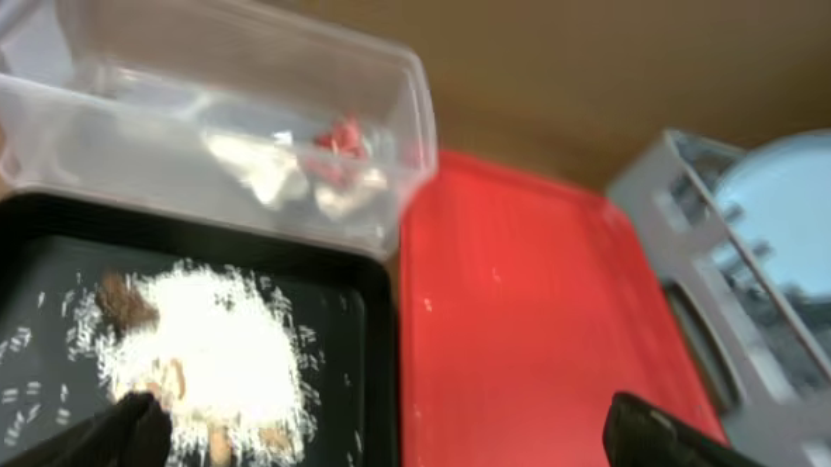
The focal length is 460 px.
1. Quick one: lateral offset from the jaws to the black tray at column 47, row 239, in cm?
Just about 24.1 centimetres to the left.
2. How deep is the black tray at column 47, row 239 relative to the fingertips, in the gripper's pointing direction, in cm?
The black tray at column 47, row 239: 22.0 centimetres.
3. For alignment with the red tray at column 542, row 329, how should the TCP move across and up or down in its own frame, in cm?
Move the gripper 14.1 centimetres to the right and 17.4 centimetres down.
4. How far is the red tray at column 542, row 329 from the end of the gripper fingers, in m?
Estimated at 0.355 metres.
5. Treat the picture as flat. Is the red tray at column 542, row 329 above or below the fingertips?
In the picture, the red tray at column 542, row 329 is above the fingertips.
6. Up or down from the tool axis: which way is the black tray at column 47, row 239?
Go down.
